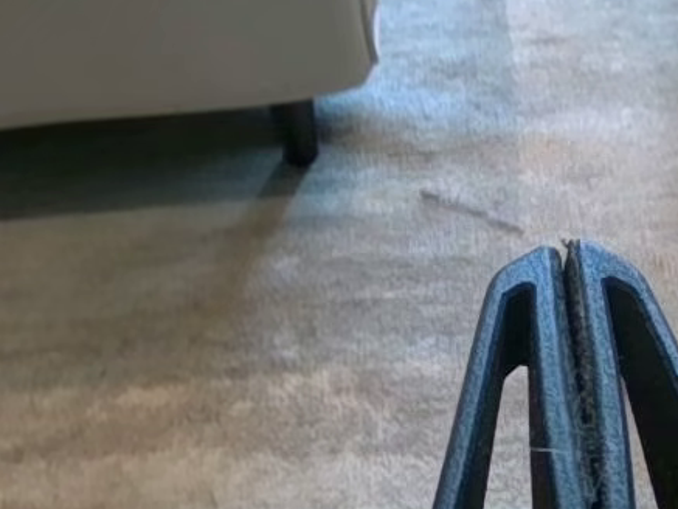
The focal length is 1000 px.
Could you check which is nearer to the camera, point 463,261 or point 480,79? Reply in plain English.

Point 463,261 is in front.

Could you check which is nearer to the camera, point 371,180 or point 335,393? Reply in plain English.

Point 335,393 is in front.

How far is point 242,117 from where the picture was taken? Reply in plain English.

Around 111.5 centimetres.

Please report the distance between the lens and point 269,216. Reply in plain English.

102.3 centimetres from the camera.

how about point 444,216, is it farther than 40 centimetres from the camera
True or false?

true

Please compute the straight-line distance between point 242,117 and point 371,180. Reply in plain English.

About 17.4 centimetres, straight-line.

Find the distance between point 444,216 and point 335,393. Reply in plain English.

The distance is about 21.9 centimetres.

